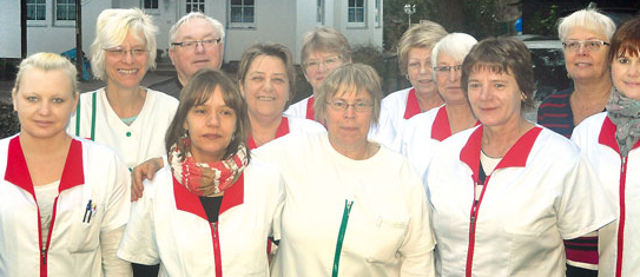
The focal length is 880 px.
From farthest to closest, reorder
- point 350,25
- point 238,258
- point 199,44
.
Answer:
point 350,25, point 199,44, point 238,258

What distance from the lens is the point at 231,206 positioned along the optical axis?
337cm

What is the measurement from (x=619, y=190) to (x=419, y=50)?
78.5 inches

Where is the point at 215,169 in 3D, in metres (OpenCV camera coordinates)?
(-0.39, 0.11, 3.32)

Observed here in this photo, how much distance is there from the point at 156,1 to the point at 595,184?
27.4 metres

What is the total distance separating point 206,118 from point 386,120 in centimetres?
205

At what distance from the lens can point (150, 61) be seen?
4.65 metres

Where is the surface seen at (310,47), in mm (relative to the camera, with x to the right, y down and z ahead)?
(-57, -552, 5386)

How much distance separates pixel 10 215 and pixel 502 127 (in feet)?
6.40

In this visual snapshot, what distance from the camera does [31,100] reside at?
3476 millimetres

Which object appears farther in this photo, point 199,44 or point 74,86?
point 199,44

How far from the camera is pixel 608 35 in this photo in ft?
14.9

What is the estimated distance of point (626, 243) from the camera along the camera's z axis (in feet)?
11.6

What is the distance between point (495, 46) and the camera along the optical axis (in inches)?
143

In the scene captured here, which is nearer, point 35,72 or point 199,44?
point 35,72

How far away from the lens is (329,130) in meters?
3.66

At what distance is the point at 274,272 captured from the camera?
363 centimetres

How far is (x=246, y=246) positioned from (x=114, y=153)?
2.39ft

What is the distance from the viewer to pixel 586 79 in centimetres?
450

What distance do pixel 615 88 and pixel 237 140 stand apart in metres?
1.61

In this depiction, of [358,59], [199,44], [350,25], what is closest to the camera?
[199,44]

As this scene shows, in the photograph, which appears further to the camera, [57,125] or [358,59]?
[358,59]

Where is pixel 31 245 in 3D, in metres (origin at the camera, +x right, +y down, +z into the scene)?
(-1.10, 0.41, 3.42)
